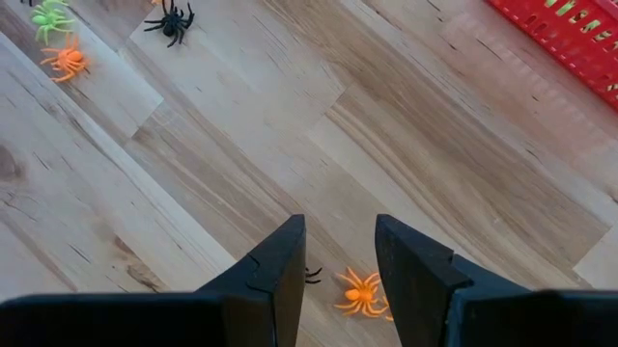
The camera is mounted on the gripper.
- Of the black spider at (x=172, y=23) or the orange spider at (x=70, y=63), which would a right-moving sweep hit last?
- The black spider
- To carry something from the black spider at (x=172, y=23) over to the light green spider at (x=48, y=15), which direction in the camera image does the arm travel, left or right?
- Left
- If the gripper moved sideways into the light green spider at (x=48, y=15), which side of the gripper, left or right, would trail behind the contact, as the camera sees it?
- Right
